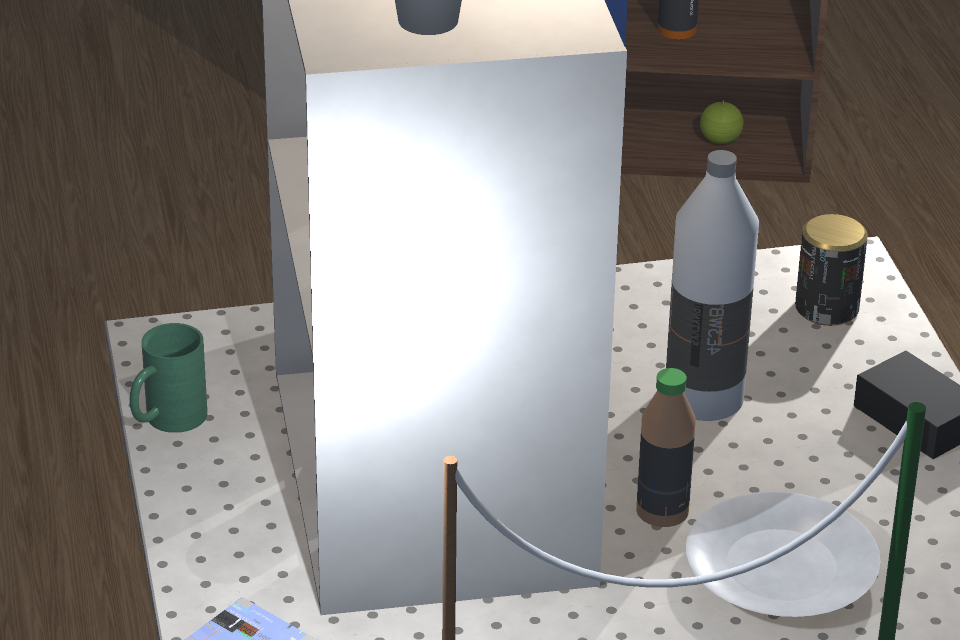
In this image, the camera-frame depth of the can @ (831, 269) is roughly 3.1 m.
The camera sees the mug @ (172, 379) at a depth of 2.9 m.
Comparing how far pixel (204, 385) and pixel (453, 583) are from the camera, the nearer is pixel (453, 583).
